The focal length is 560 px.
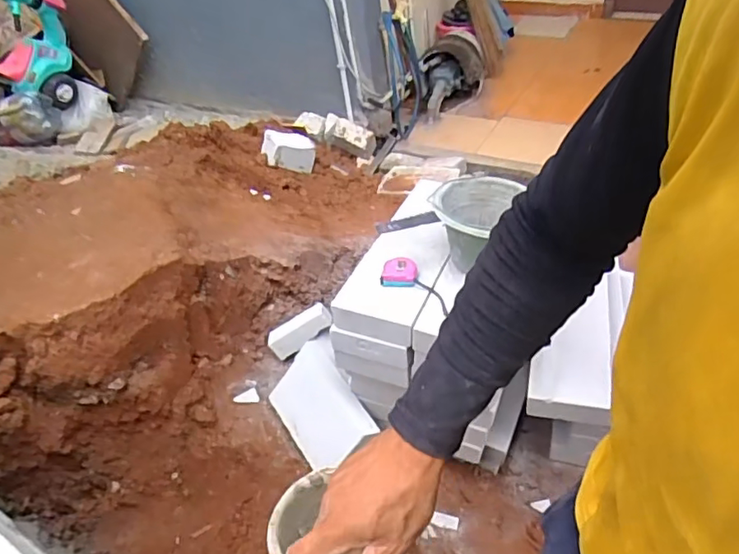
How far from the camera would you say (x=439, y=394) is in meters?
0.442

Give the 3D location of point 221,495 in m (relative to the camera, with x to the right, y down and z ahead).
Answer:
(-0.393, 0.584, 1.533)

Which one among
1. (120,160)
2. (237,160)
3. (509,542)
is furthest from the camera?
(237,160)

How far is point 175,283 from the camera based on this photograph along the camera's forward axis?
1.637 m

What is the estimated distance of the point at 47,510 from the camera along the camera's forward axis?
59.73 inches

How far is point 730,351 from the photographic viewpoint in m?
0.204

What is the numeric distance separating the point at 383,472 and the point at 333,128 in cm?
262.0

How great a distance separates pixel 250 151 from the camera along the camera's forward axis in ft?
7.971

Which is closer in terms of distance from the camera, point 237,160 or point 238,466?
point 238,466

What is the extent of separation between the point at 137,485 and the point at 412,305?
35.33 inches

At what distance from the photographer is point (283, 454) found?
1592 millimetres

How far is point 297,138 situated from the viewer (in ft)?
7.925

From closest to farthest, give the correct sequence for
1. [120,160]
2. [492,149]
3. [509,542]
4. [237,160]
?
1. [509,542]
2. [120,160]
3. [237,160]
4. [492,149]

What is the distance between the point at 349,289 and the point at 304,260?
60.7 cm

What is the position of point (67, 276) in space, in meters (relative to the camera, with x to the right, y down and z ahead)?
(-0.821, -0.003, 1.583)

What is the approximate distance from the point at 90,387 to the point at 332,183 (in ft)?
4.580

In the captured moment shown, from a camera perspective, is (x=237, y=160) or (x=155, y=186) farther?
(x=237, y=160)

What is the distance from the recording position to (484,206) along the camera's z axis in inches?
57.02

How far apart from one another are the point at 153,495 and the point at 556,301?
1428mm

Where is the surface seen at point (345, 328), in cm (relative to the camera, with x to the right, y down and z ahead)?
(-5.7, 12.3, 136.0)

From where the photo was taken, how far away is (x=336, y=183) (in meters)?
2.544

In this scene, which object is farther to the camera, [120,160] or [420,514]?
[120,160]

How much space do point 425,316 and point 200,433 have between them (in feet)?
2.453
